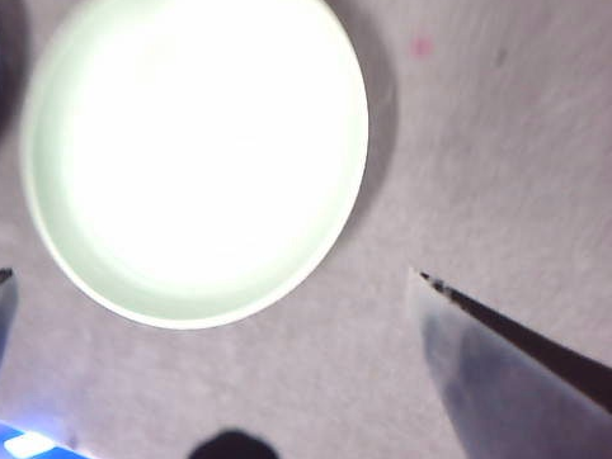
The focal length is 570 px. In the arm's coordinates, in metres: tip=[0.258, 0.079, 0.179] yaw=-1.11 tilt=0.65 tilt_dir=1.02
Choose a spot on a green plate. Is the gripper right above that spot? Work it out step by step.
Green plate: at (197, 132)
Where the gripper would land: (348, 278)
Error right in the picture ≈ -0.083 m
Error up in the picture ≈ 0.081 m
Picture right, in the arm's axes = (cos(yaw), sin(yaw)) = (cos(-1.11), sin(-1.11)) = (0.445, -0.896)
Picture up, in the arm's axes = (-sin(yaw), cos(yaw)) = (0.896, 0.445)
Move = error right · picture right + error up · picture up = -0.083 · (0.445, -0.896) + 0.081 · (0.896, 0.445) = (0.036, 0.110) m
Goal = tip + move = (0.258, 0.079) + (0.036, 0.110) = (0.294, 0.189) m
Length of the move = √(0.036² + 0.110²) = 0.116 m
Lined up (within 0.02 m)? 0.116 ≥ 0.02, so no
